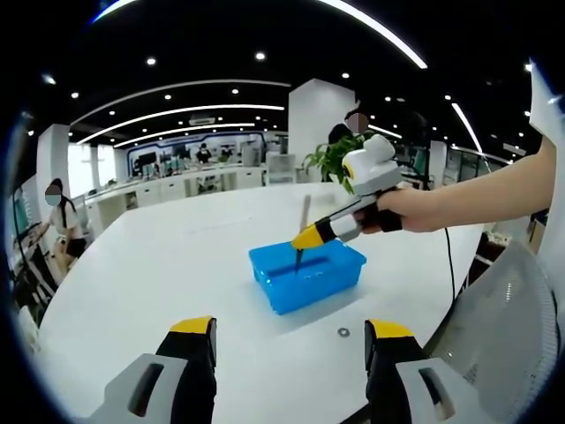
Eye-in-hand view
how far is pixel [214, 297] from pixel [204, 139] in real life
5.403 m

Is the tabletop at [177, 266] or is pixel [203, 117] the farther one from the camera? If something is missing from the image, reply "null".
pixel [203, 117]

